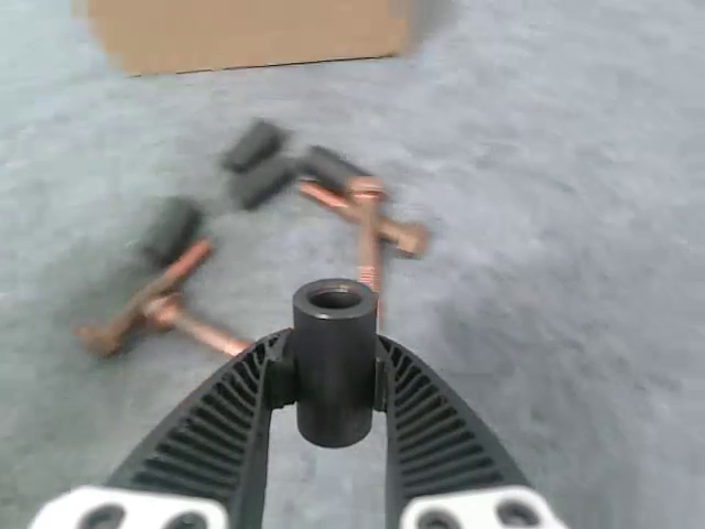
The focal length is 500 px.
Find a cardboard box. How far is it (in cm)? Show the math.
Pixel: (148, 35)
Endpoints: (97, 36), (407, 36)
Size in pixels = 407 - 97 = 310 px
Actual size ~ 18.0 cm
Depth = focal length * actual size / size in pixels = 500 * 18.0 / 310 = 29.0 cm
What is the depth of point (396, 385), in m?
0.11
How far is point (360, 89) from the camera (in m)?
0.31
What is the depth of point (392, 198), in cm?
27.2
